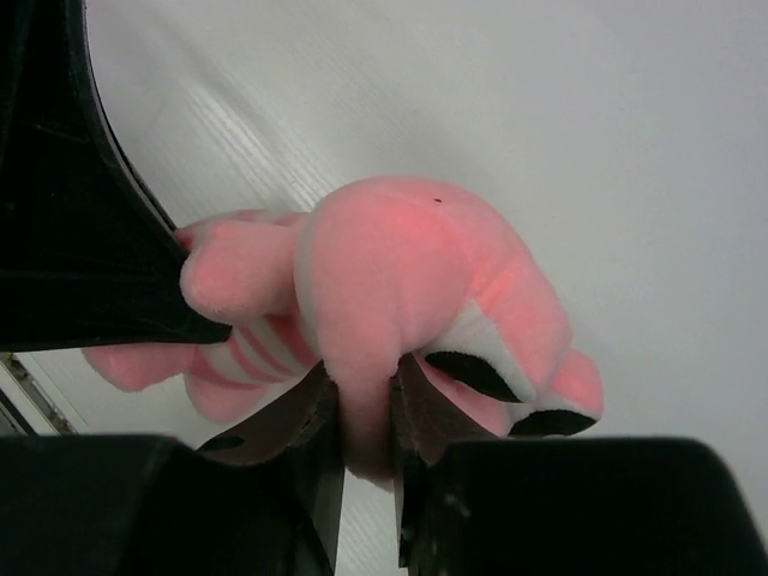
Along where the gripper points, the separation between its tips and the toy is 9 millimetres.
